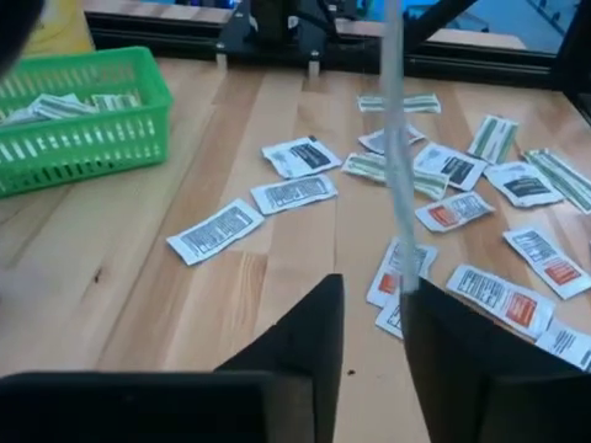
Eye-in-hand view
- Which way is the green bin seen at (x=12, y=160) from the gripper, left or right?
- Left, I think.
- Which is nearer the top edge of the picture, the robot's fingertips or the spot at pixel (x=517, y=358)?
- The robot's fingertips are closer to the top edge than the spot at pixel (x=517, y=358).
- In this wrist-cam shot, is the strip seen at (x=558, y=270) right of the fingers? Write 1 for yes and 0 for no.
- 1
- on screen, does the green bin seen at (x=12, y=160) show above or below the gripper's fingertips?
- The green bin seen at (x=12, y=160) appears above the gripper's fingertips in the camera image.
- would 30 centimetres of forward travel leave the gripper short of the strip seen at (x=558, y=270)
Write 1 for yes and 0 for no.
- 0
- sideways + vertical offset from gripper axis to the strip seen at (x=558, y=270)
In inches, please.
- The gripper should go 6 inches to the right and 3 inches down.
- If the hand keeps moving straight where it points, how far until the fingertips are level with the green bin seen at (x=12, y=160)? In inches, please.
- 7 inches from the fingertips.
